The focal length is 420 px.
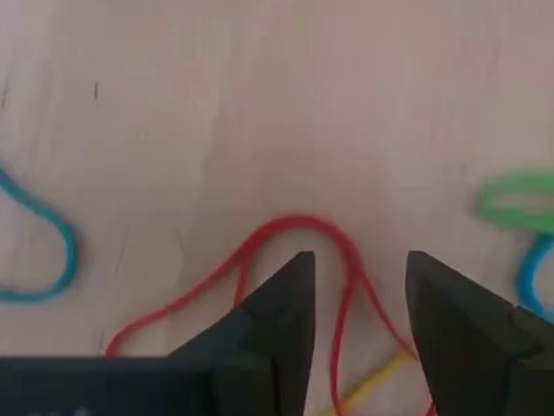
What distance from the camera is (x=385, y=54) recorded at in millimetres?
118

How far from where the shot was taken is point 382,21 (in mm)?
117

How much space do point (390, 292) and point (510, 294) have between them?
0.119ft

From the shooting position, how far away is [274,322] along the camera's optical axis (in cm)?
7.1

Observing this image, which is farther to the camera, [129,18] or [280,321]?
[129,18]

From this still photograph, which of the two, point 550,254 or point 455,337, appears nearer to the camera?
point 455,337

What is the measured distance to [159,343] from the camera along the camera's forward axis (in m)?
0.124

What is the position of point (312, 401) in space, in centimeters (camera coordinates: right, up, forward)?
(1.0, -5.7, 12.4)

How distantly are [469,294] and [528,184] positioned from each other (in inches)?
2.24

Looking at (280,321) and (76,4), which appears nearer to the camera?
(280,321)

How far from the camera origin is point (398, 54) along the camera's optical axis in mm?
117

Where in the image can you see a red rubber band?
(300, 221)

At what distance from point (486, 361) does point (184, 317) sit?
0.085 meters

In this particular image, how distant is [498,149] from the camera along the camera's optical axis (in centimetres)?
11.8

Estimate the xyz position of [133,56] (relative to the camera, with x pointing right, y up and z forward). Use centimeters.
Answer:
(-3.9, 4.2, 12.0)

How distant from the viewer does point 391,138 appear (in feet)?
0.390

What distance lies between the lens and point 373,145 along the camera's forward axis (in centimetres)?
11.9

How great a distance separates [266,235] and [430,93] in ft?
0.204
